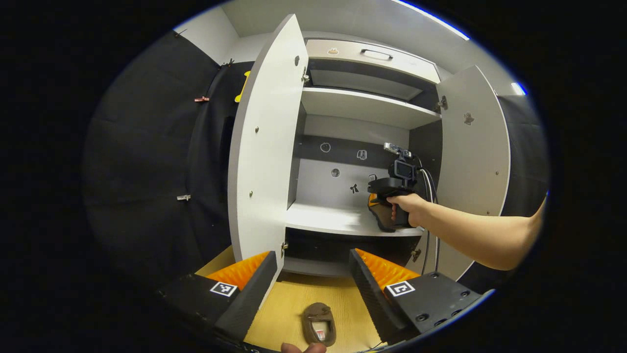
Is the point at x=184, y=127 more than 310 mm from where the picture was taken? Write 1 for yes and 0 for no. 1
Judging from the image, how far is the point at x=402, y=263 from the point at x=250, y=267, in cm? 58.4 cm
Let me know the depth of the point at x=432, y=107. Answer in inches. 15.7 in
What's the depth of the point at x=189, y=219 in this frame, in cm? 75.6 cm
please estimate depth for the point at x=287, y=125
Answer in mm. 332 mm
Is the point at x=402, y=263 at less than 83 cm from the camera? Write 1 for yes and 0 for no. 1
